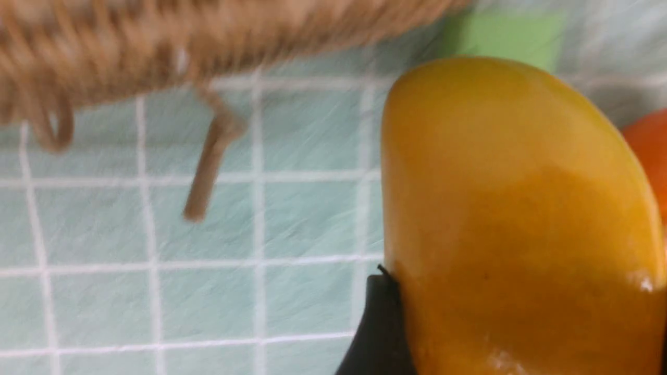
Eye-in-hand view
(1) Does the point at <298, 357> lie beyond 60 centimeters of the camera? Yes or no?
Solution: No.
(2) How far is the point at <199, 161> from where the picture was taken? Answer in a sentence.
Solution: Seen from the camera, the point at <199, 161> lies at a depth of 21.4 centimeters.
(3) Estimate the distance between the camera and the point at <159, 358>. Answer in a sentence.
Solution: The distance between the lens and the point at <159, 358> is 23.4 centimeters.
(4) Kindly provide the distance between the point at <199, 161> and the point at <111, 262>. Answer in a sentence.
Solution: The vector from the point at <199, 161> to the point at <111, 262> has a length of 6.4 centimeters.
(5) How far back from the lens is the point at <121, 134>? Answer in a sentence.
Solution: The camera's distance to the point at <121, 134> comes out to 20.8 centimeters.
